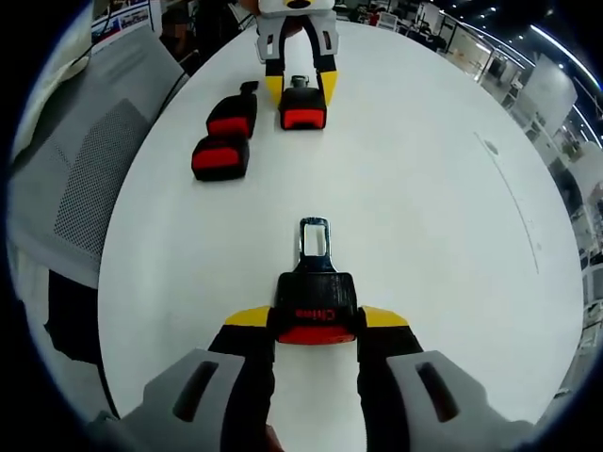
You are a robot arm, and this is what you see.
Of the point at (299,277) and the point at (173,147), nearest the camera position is the point at (299,277).
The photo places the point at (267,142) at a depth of 8 inches.
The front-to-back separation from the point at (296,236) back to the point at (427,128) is 4 inches.
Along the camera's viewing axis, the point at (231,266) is 6 inches out.
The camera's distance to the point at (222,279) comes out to 5 inches.
